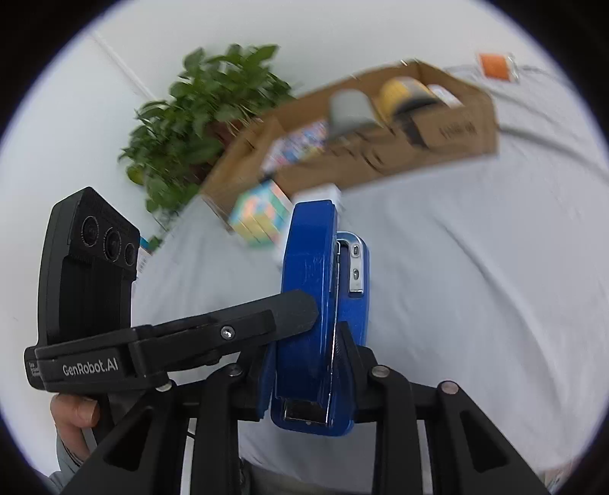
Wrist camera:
### Could you work out the distance between the point at x=217, y=194 and the potted plant @ x=198, y=110 in cm?
37.9 centimetres

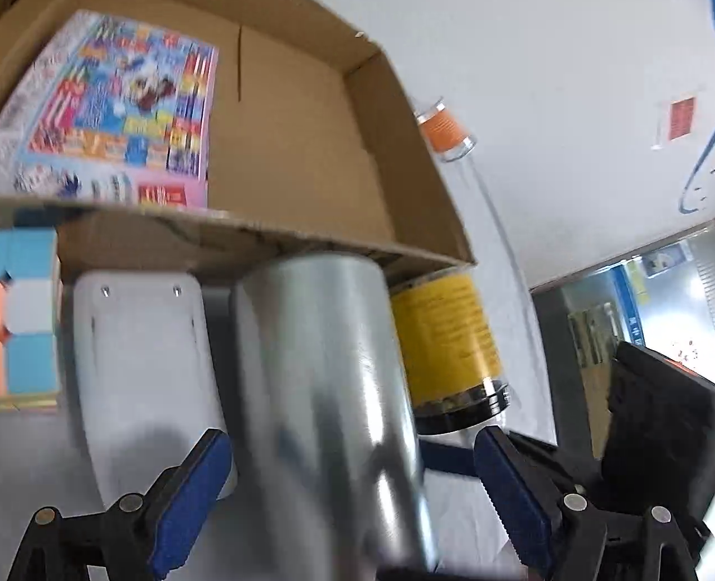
### Could you work out the distance between the point at x=414, y=187 and the point at x=93, y=487 in cm?
29.9 centimetres

